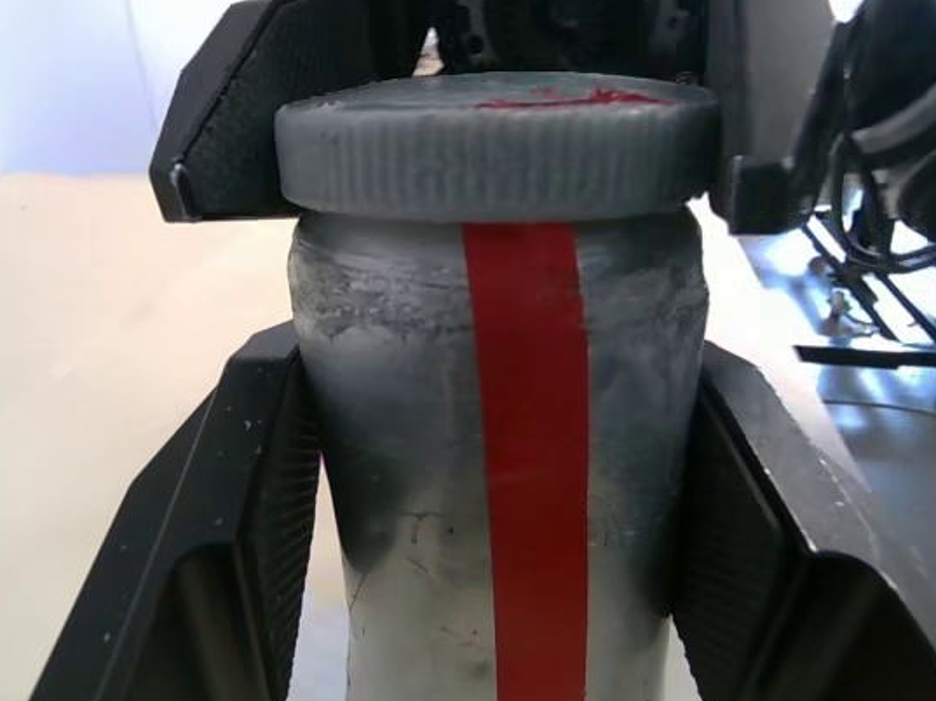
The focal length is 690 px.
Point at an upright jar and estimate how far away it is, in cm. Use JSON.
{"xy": [499, 471], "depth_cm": 6.7}
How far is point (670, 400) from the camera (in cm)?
6.8
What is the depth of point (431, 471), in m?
0.069
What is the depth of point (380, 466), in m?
0.072
